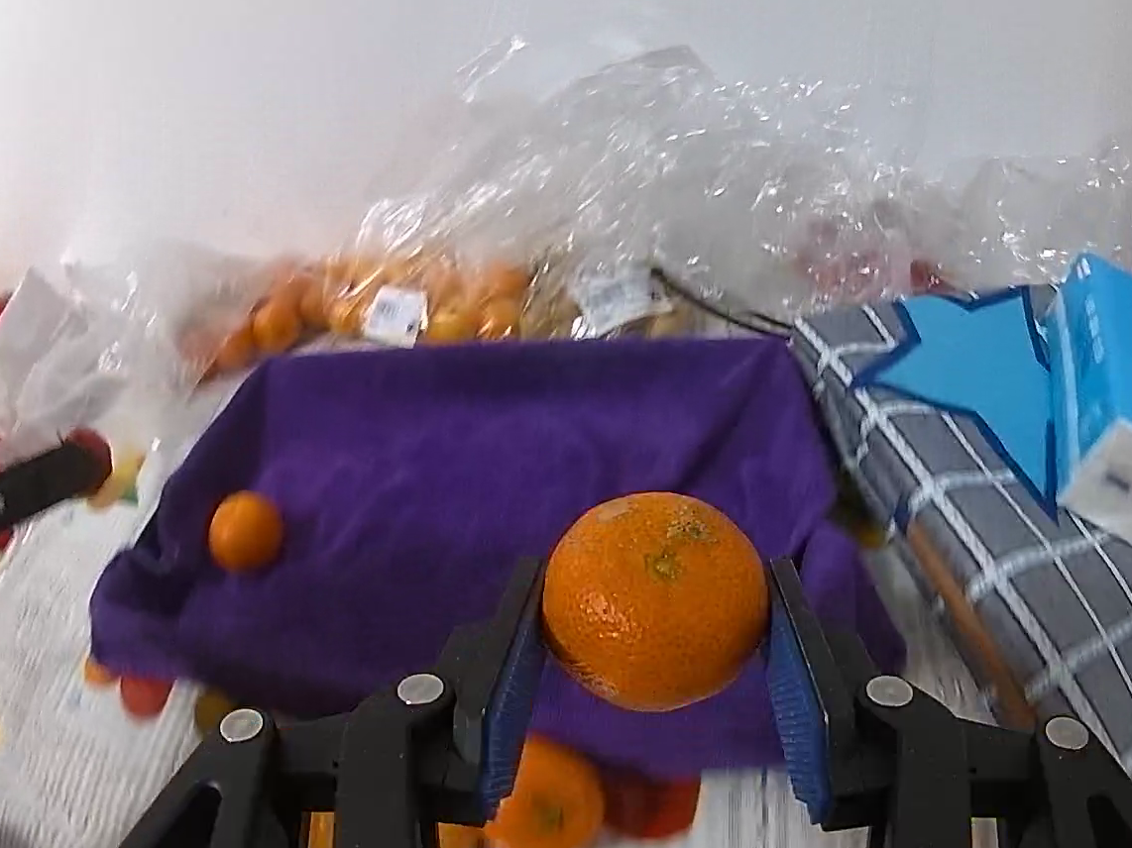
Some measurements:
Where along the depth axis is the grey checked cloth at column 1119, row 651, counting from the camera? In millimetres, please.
That's 164 millimetres.
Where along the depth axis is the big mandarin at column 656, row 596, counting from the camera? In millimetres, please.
That's 97 millimetres.
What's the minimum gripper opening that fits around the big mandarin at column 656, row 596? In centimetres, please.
Looks like 4.0 centimetres.
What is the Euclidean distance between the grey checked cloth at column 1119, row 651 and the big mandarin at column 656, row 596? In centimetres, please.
Looks like 19.2 centimetres.
